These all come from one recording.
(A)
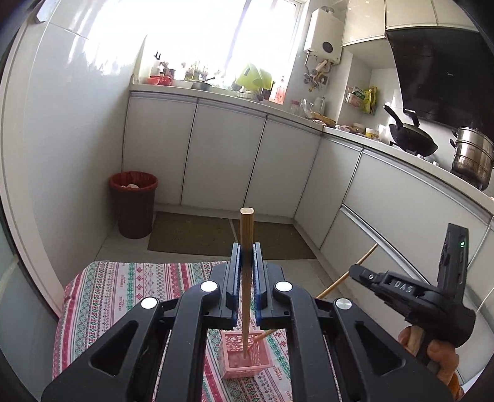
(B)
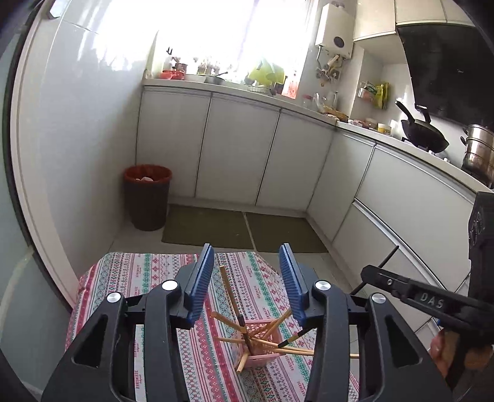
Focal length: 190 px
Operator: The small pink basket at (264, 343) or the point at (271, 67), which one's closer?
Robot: The small pink basket at (264, 343).
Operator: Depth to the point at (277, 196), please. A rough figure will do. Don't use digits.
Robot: One hundred thirty-two centimetres.
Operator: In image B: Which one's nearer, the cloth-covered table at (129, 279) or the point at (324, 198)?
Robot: The cloth-covered table at (129, 279).
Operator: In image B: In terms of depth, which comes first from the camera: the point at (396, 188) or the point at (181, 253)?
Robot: The point at (396, 188).
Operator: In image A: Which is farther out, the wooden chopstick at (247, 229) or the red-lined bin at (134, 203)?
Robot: The red-lined bin.
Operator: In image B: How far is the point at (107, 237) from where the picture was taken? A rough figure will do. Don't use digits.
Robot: Seventy-two centimetres.
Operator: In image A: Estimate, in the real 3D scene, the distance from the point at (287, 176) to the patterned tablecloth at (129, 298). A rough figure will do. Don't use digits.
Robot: One hundred thirteen centimetres.
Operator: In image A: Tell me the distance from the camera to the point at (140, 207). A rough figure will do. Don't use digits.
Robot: Eighty-four centimetres.
